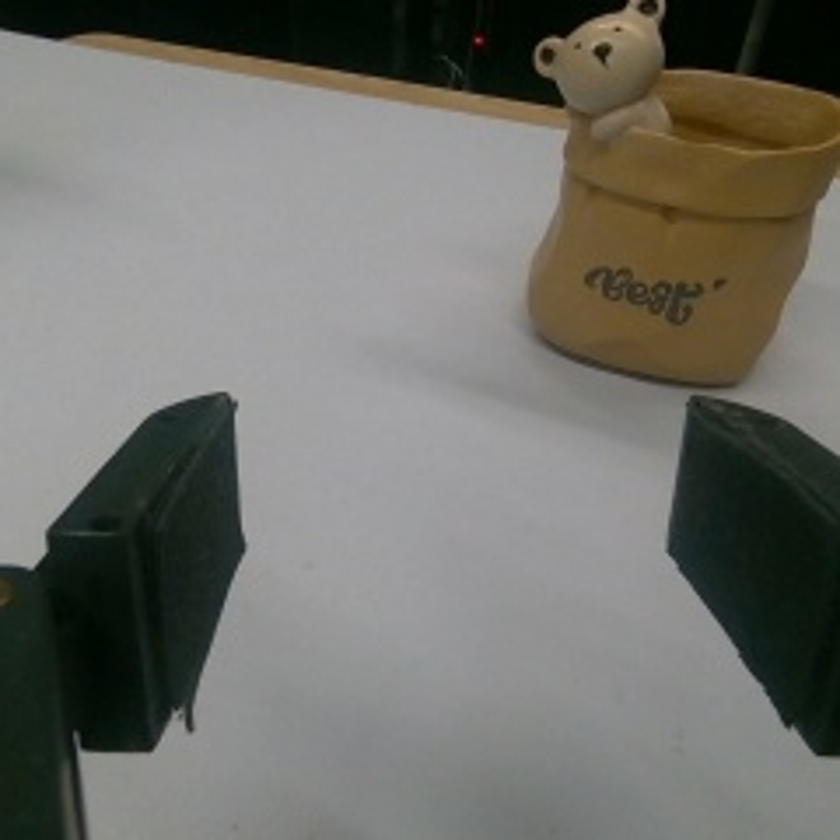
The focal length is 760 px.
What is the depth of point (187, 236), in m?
0.331
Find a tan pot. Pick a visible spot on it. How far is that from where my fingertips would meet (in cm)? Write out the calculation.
Where the fingertips would meet: at (450, 463), depth: about 11.2 cm
Tan pot: at (666, 264), depth: about 21.5 cm
Forward = object depth - fingertip depth = 21.5 - 11.2 = 10.3 cm
Right of the fingertips: about 7.0 cm
Down from the fingertips: about -5.0 cm
Distance = sqrt(forward^2 + right^2 + down^2) = sqrt(10.3^2 + 7.0^2 + (-5.0)^2) = 13.4 cm
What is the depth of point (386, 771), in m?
0.150
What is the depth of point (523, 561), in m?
0.190
